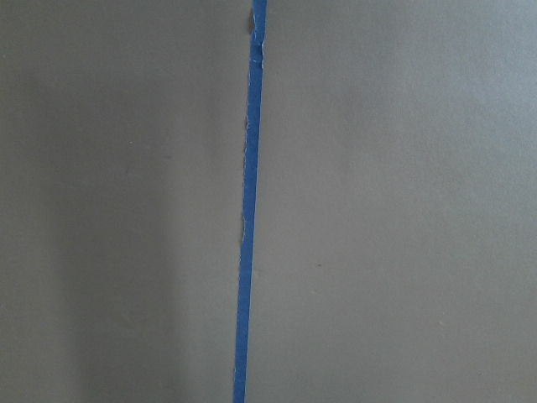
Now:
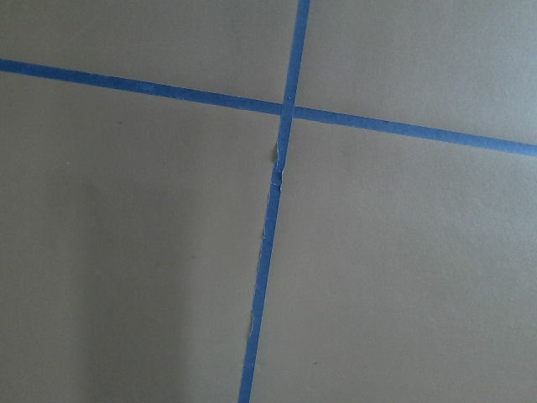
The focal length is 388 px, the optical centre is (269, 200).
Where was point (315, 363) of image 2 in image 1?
[319, 265]
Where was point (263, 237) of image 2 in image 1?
[246, 127]
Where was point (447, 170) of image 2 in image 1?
[463, 26]
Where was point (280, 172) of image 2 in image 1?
[260, 45]
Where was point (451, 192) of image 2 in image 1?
[469, 54]
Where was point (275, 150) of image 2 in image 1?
[251, 17]
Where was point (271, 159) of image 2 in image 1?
[247, 30]
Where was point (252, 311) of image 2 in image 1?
[242, 214]
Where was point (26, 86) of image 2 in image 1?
out of view
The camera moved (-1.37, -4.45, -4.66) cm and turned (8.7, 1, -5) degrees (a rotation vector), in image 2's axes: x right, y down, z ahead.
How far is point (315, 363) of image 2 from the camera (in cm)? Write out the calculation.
Match in image 1: (319, 265)
Lens distortion: small
Without the rotation = (319, 265) rotated by (-8.7, -1, 5) degrees = (305, 331)
Disparity in y = 331 − 363 = -32 px
Pixels from centre = 331 − 200 = 131 px
Depth = (focal length × move down − pixels from centre × move ahead) / disparity = (388 × (-4.45) − 131 × (-4.66)) / (-32) = (-1726.6 − (-610.46)) / (-32) = -1116.14 / (-32) = 34.9 cm
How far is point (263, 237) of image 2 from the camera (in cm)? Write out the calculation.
Match in image 1: (246, 127)
Lens distortion: small
Without the rotation = (246, 127) rotated by (-8.7, -1, 5) degrees = (243, 185)
Disparity in y = 185 − 237 = -52 px
Pixels from centre = 185 − 200 = -15 px
Depth = (focal length × move down − pixels from centre × move ahead) / disparity = (388 × (-4.45) − (-15) × (-4.66)) / (-52) = (-1726.6 − 69.9) / (-52) = -1796.5 / (-52) = 34.5 cm
